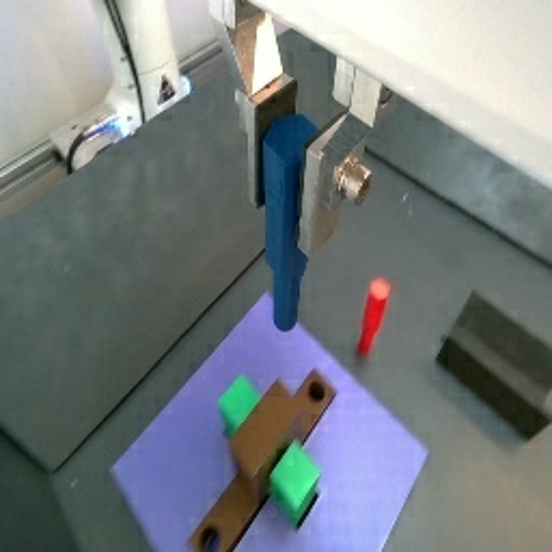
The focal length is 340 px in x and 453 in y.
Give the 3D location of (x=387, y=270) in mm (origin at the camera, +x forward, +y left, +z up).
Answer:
(526, -183, 9)

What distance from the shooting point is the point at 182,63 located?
882 mm

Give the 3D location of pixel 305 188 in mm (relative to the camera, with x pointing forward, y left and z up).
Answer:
(123, -13, 24)

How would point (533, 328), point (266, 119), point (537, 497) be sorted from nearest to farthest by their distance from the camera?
point (266, 119) → point (537, 497) → point (533, 328)

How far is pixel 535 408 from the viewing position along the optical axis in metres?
0.37

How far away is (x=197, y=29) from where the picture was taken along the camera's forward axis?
0.94m

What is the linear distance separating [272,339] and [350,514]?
0.533ft

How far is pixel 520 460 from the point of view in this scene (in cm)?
38.7

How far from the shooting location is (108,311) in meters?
0.42

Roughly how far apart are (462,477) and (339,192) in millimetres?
379

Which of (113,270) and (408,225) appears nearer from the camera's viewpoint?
(113,270)

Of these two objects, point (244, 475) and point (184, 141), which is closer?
point (244, 475)

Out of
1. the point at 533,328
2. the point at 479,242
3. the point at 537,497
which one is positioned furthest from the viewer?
the point at 479,242

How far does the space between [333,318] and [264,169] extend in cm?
36.4

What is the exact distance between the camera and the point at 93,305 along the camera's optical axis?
1.354 ft

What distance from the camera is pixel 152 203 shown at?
45.2 cm

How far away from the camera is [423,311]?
0.49 m

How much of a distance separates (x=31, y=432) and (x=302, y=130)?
410 millimetres

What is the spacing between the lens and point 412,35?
66 mm

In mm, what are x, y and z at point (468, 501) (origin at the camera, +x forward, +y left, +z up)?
(368, -220, -184)

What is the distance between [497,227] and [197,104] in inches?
19.72

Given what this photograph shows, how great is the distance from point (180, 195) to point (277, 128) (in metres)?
0.36
